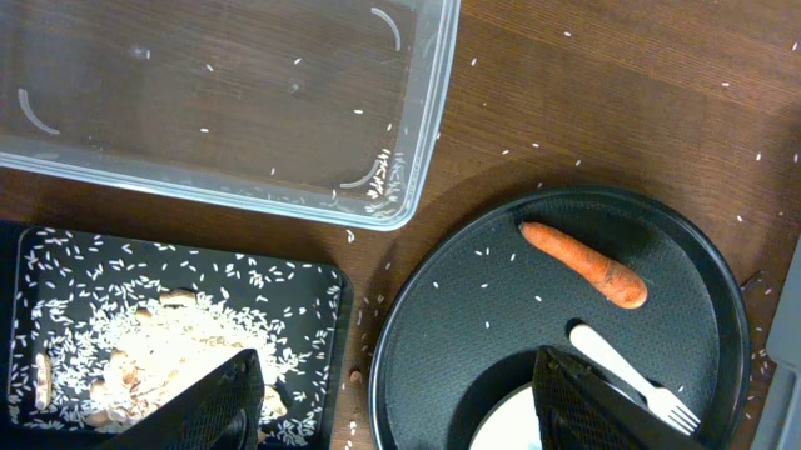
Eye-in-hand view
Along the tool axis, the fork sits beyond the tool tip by 208 mm.
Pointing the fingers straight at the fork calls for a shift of 261 mm right and 261 mm down.
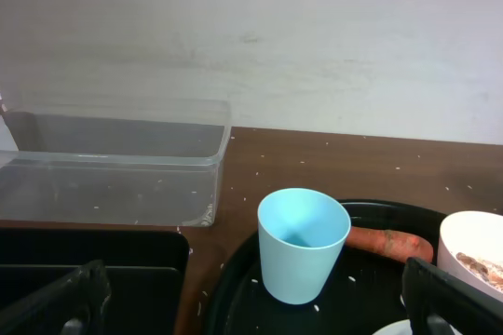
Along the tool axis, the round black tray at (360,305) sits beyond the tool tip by 121 mm.
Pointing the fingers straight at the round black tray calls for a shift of 94 mm right and 162 mm down.
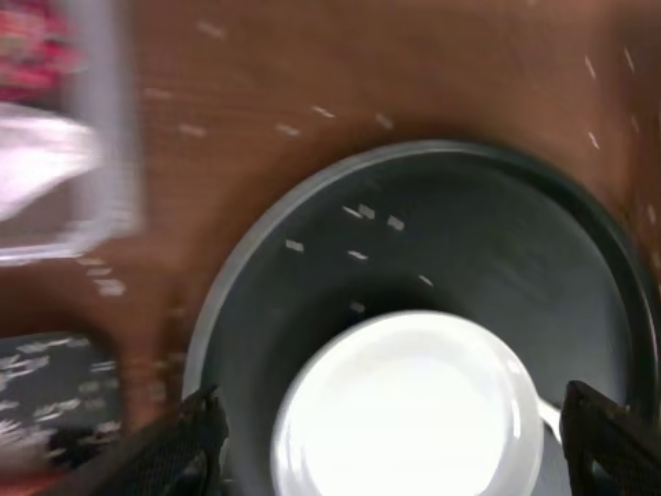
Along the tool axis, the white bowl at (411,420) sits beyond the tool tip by 166 mm.
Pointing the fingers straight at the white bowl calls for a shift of 10 mm right and 183 mm down.
